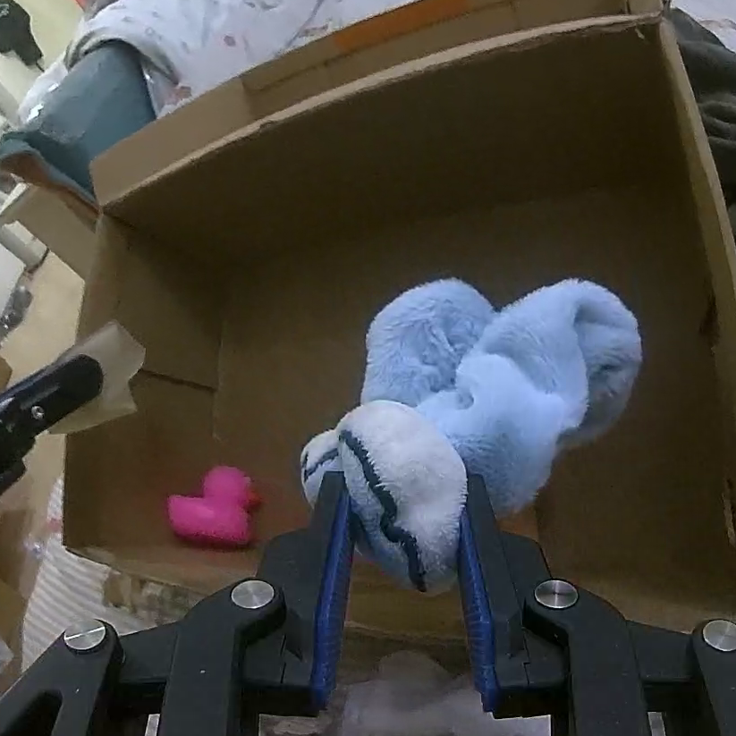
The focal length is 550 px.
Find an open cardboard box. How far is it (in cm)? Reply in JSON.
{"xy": [409, 198], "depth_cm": 26.5}
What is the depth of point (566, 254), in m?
0.248
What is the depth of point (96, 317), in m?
0.253
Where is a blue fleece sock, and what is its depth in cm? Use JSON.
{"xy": [497, 376], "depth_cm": 14.0}
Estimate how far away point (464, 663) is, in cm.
19.4
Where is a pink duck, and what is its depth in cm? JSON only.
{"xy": [215, 507], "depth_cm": 26.7}
